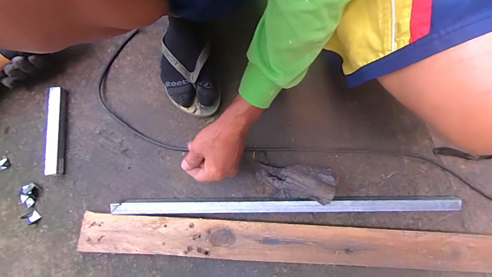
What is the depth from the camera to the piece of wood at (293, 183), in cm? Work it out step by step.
Edge pixels: (263, 176), (336, 186)
Physical size across the view ≈ 12.8 cm
Apparent size = sqrt((336 - 263)^2 + (186 - 176)^2) = 74 px
Focal length ≈ 250 px
Distance from the camera = focal length * physical size / apparent size = 250 * 12.8 / 74 = 43.2 cm
